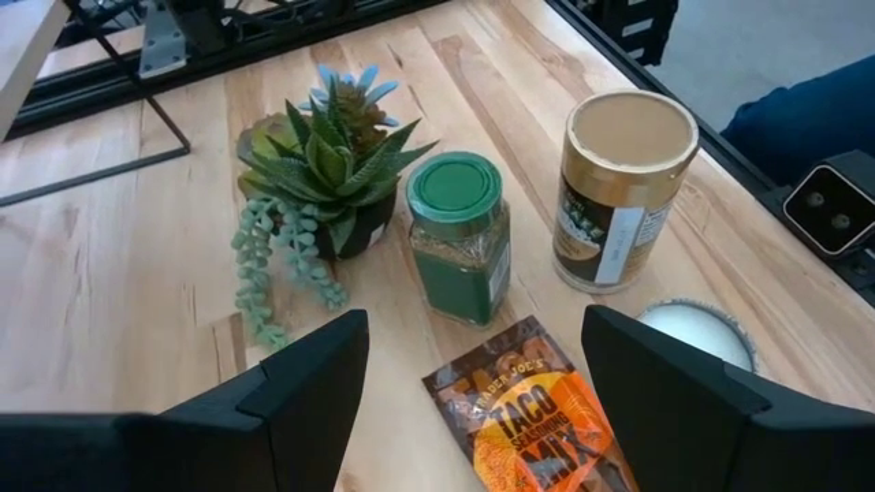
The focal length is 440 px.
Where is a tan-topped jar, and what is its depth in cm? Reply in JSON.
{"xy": [622, 192], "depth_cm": 20.1}
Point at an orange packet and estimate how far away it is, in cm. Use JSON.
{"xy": [527, 409], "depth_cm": 24.3}
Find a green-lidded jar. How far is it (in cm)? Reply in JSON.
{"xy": [458, 234], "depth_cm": 20.6}
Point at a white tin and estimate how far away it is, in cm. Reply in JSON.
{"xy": [691, 330], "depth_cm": 22.9}
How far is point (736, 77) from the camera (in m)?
1.438
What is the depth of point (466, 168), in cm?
21.1
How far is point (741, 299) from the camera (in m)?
0.265
